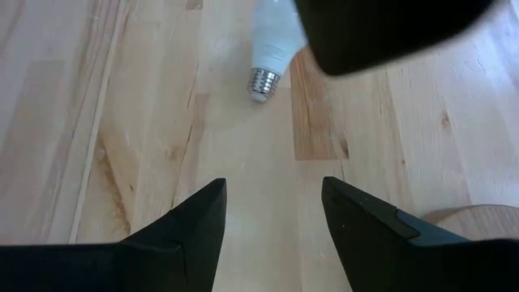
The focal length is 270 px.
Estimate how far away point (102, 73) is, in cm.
27.2
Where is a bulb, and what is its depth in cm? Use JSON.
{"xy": [278, 33], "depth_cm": 22.0}
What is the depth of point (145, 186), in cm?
22.9
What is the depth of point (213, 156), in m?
0.235
